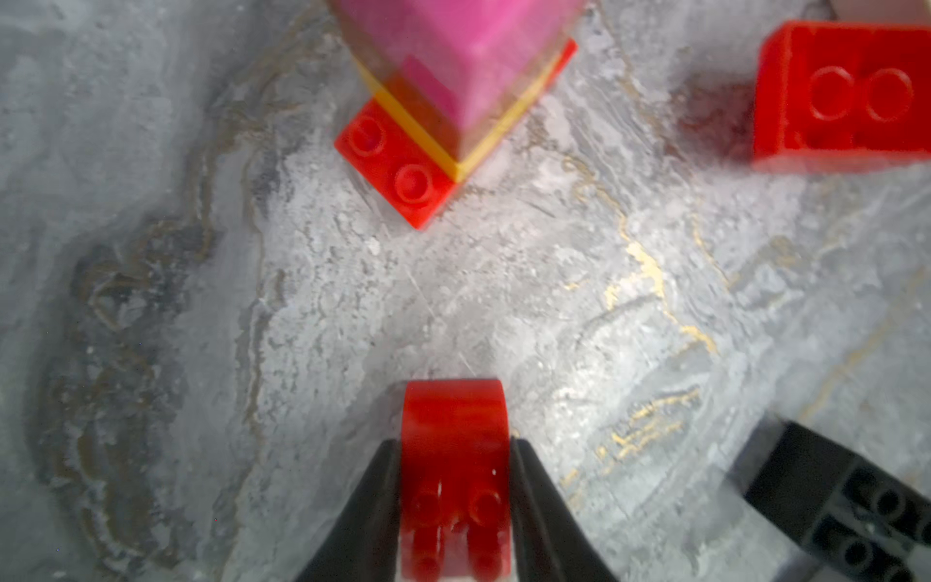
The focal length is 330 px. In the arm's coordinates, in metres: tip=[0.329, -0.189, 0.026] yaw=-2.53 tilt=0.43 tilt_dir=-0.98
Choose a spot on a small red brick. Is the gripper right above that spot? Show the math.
Small red brick: at (457, 479)
Going straight down, the gripper lands at: (458, 459)
Offset right in the image ≈ -0.001 m
Offset up in the image ≈ 0.001 m
Image right, in the arm's axes = (cos(yaw), sin(yaw)) = (cos(-2.53), sin(-2.53)) = (-0.819, -0.574)
Image up, in the arm's axes = (-sin(yaw), cos(yaw)) = (0.574, -0.819)
Move = offset right × image right + offset up × image up = -0.001 × (-0.819, -0.574) + 0.001 × (0.574, -0.819) = (0.001, 0.000) m
Goal = tip + move = (0.329, -0.189) + (0.001, 0.000) = (0.330, -0.189) m
Length of the move = √(0.001² + 0.000²) = 0.001 m
Lined up (within 0.02 m)? 0.001 < 0.02, so yes
